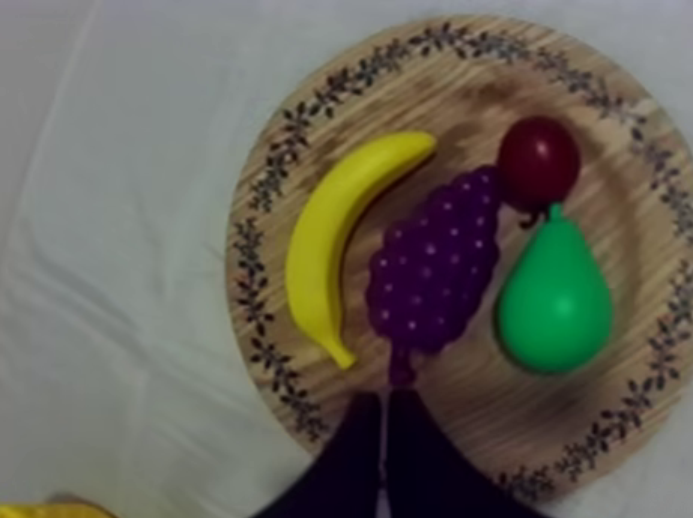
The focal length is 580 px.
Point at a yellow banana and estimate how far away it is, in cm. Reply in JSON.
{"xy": [387, 158], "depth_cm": 35.1}
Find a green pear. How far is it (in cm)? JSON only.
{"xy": [555, 308], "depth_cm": 29.3}
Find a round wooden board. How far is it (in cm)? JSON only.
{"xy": [447, 77], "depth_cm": 36.5}
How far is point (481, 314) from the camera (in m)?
0.36
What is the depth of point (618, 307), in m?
0.34
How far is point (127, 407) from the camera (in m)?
0.45
